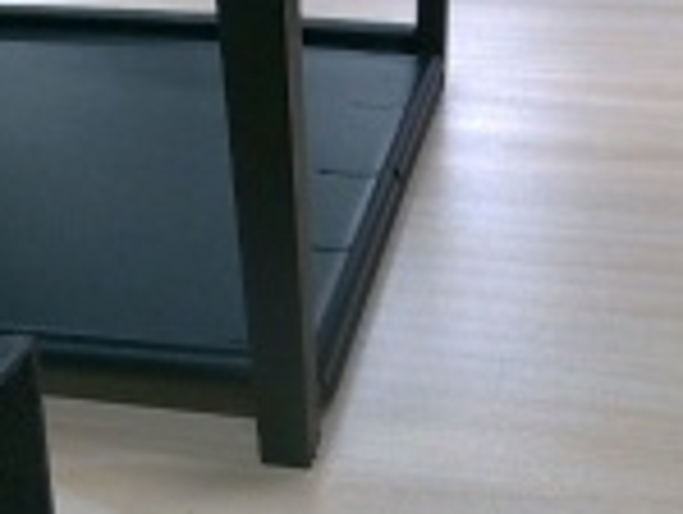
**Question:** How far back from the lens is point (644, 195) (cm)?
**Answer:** ~40.3 cm

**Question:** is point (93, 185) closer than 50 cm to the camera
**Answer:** Yes

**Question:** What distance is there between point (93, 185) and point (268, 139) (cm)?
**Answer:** ~16.3 cm

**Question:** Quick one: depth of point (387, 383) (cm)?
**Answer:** ~30.1 cm

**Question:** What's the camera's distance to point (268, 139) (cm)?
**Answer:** ~22.9 cm

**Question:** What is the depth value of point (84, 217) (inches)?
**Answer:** ~13.9 in

